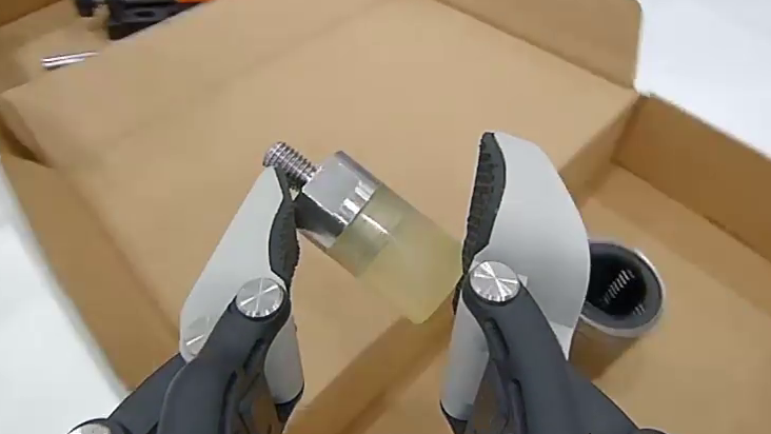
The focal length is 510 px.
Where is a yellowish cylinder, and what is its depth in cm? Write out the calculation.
Pixel: (391, 251)
Edges: (331, 257), (388, 186)
Apparent size = sqrt((388 - 331)**2 + (257 - 186)**2) = 91 px
True size ~ 2.2 cm
Depth = focal length * true size / apparent size = 510 * 2.2 / 91 = 12.3 cm
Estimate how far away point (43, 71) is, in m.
0.435
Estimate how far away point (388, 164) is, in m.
0.296
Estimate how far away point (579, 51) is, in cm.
34.8
